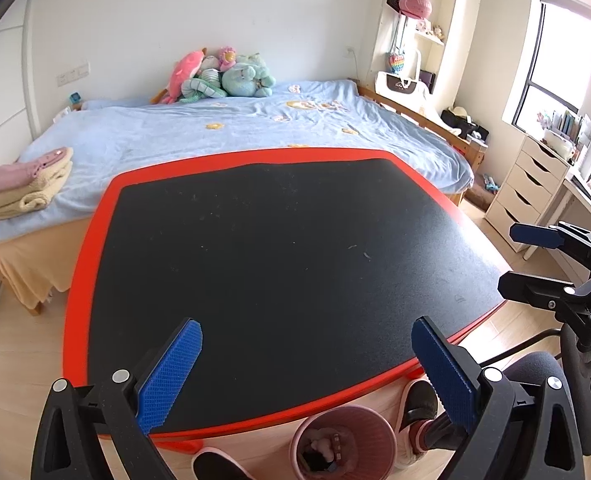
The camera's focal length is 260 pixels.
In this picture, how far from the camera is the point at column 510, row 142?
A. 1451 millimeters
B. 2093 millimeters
A
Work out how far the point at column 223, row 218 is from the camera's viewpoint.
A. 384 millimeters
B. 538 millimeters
A
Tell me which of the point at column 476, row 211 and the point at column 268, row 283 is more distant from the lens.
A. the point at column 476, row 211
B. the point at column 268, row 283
A
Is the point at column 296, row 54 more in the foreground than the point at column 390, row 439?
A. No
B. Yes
A
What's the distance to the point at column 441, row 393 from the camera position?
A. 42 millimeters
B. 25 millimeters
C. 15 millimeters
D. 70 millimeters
D
